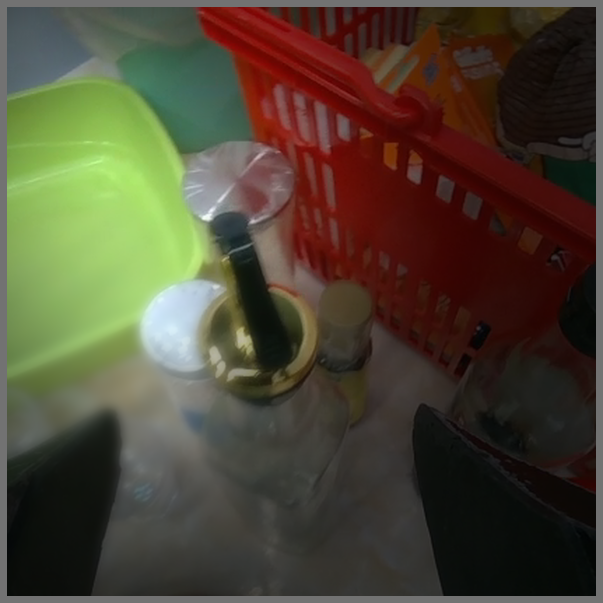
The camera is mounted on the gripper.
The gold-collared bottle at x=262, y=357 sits 18 millimeters from the gripper's fingertips.
